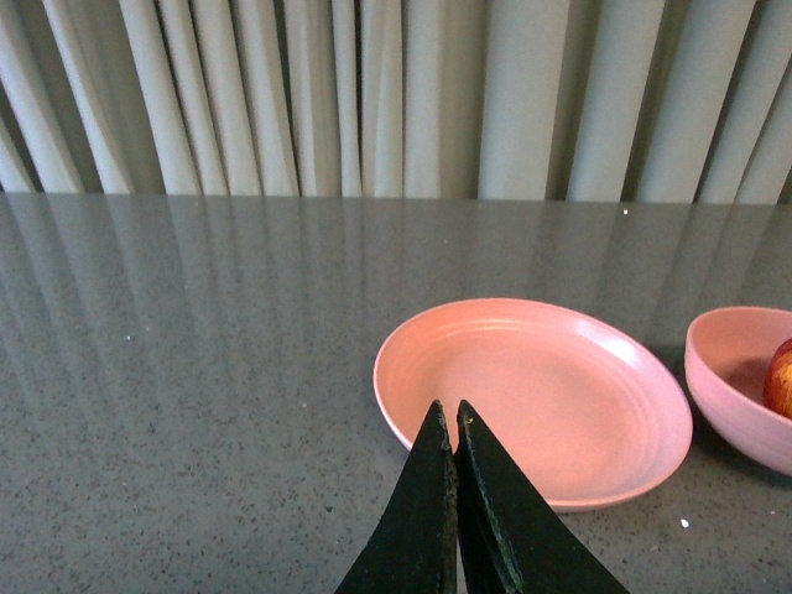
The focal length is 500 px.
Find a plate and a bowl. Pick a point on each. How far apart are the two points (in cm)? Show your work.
Plate: pixel (584, 407), depth ≈ 32.6 cm
Bowl: pixel (733, 343), depth ≈ 34.5 cm
Gap across the image ≈ 12.0 cm
Depth gap = 34.5 − 32.6 = 1.9 cm
Straight-line distance = √(gap across the image² + depth gap²) = √(12.0² + 1.9²) = 12.1 cm
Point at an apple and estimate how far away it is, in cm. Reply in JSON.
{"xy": [776, 392], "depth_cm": 29.6}
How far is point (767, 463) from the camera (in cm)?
26.7
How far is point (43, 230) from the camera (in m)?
0.586
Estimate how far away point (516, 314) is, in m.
0.396
